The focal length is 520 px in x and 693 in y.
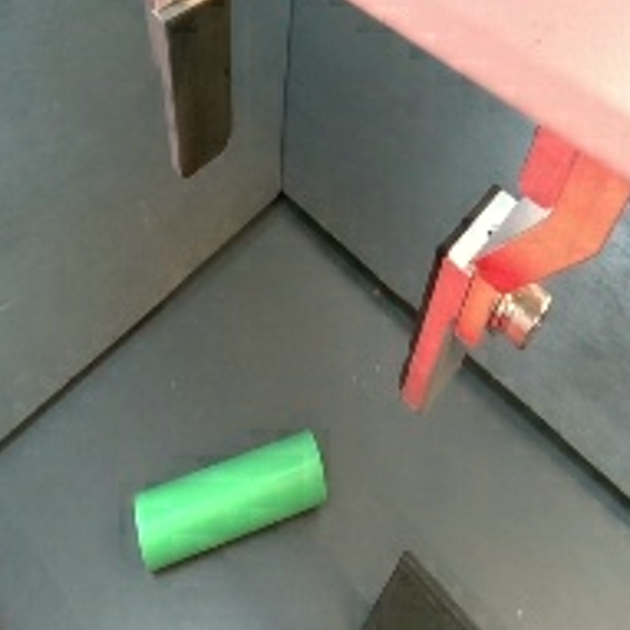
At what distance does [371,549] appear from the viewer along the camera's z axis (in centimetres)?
28.8

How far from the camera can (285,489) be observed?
27.2cm

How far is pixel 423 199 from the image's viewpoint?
362 mm

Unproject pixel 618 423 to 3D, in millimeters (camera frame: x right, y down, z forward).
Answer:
(173, 47, 308)

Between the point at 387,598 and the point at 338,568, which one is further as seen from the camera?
the point at 338,568

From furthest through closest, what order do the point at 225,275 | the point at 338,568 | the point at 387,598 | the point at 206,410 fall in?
the point at 225,275, the point at 206,410, the point at 338,568, the point at 387,598

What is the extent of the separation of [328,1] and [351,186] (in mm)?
108

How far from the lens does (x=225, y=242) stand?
392 mm

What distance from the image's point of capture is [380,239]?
374 millimetres

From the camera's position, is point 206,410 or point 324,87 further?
point 324,87

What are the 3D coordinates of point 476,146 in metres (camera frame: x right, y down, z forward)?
(0.104, -0.081, 0.348)

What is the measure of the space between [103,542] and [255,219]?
21.2 cm

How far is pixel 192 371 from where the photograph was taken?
33.6cm

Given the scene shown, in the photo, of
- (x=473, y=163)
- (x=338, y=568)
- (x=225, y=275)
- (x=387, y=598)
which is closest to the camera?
(x=387, y=598)

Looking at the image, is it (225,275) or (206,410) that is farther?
(225,275)

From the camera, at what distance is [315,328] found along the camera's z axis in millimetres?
360

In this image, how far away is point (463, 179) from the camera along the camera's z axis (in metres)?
0.35

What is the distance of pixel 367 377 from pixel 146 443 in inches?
5.71

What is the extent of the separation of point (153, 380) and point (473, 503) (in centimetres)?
20.6

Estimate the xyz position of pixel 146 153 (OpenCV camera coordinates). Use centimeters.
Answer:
(-11.4, -8.2, 34.5)

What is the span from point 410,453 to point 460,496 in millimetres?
33

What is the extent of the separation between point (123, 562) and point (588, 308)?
0.29m

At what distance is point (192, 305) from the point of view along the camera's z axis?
0.36 metres
